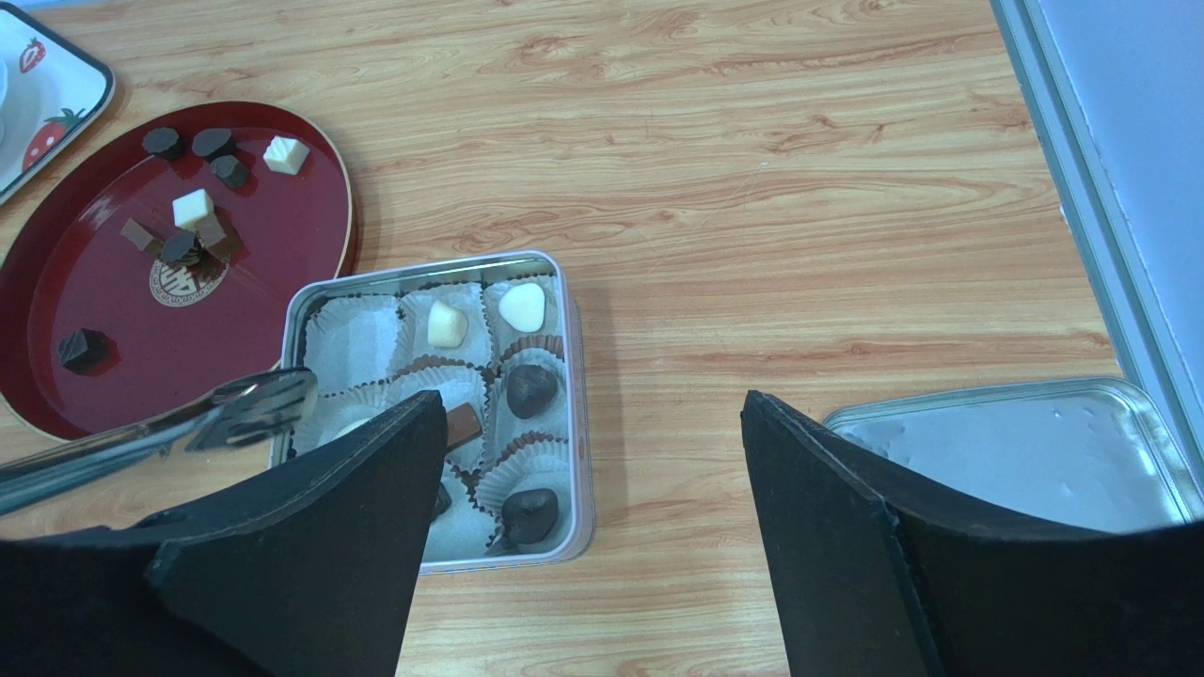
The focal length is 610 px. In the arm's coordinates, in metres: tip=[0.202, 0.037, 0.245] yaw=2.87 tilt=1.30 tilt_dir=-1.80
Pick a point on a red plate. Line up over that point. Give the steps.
Red plate: at (304, 212)
Going straight down, the gripper lands at: (649, 520)
Error right in the image ≈ -0.270 m
Error up in the image ≈ 0.243 m
Image right, in the arm's axes = (cos(yaw), sin(yaw)) = (cos(2.87), sin(2.87)) = (-0.963, 0.268)
Image up, in the arm's axes = (-sin(yaw), cos(yaw)) = (-0.268, -0.963)
Move = error right × image right + error up × image up = -0.270 × (-0.963, 0.268) + 0.243 × (-0.268, -0.963) = (0.195, -0.306) m
Target = tip + move = (0.202, 0.037) + (0.195, -0.306) = (0.397, -0.269) m
Length of the move = √(0.195² + (-0.306)²) = 0.363 m
Lined up before the move (within 0.02 m)? 0.363 ≥ 0.02, so no
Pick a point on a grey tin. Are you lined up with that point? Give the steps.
Grey tin: at (573, 423)
Going straight down, the gripper lands at: (649, 520)
Error right in the image ≈ -0.038 m
Error up in the image ≈ 0.047 m
Image right, in the arm's axes = (cos(yaw), sin(yaw)) = (cos(2.87), sin(2.87)) = (-0.963, 0.268)
Image up, in the arm's axes = (-sin(yaw), cos(yaw)) = (-0.268, -0.963)
Move = error right × image right + error up × image up = -0.038 × (-0.963, 0.268) + 0.047 × (-0.268, -0.963) = (0.024, -0.055) m
Target = tip + move = (0.202, 0.037) + (0.024, -0.055) = (0.226, -0.018) m
Length of the move = √(0.024² + (-0.055)²) = 0.060 m
Lined up (within 0.02 m)? 0.060 ≥ 0.02, so no
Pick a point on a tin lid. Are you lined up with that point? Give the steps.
Tin lid: at (1018, 451)
Going straight down, the gripper lands at: (649, 520)
Error right in the image ≈ 0.213 m
Error up in the image ≈ 0.034 m
Image right, in the arm's axes = (cos(yaw), sin(yaw)) = (cos(2.87), sin(2.87)) = (-0.963, 0.268)
Image up, in the arm's axes = (-sin(yaw), cos(yaw)) = (-0.268, -0.963)
Move = error right × image right + error up × image up = 0.213 × (-0.963, 0.268) + 0.034 × (-0.268, -0.963) = (-0.214, 0.024) m
Target = tip + move = (0.202, 0.037) + (-0.214, 0.024) = (-0.012, 0.061) m
Length of the move = √((-0.214)² + 0.024²) = 0.215 m
Lined up (within 0.02 m)? 0.215 ≥ 0.02, so no
